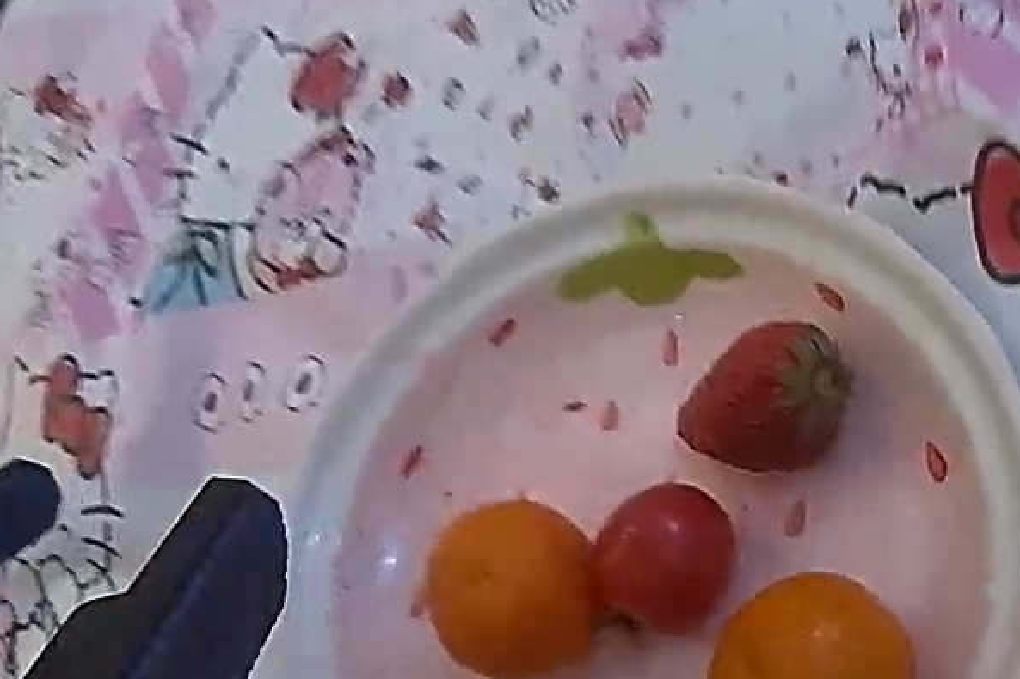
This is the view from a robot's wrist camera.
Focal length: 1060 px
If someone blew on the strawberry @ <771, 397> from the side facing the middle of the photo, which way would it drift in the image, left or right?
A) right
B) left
A
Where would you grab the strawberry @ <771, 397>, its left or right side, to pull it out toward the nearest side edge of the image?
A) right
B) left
A
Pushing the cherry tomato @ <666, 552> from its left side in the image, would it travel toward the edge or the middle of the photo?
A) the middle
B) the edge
B
